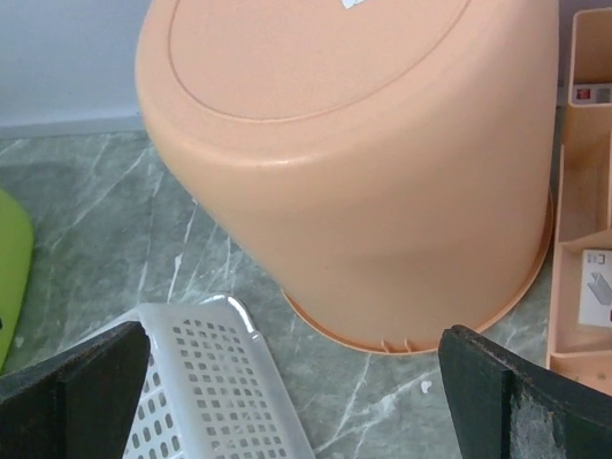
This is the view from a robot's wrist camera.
my fingertips and the white box at pixel (605, 276), less than 7 in apart?
Answer: no
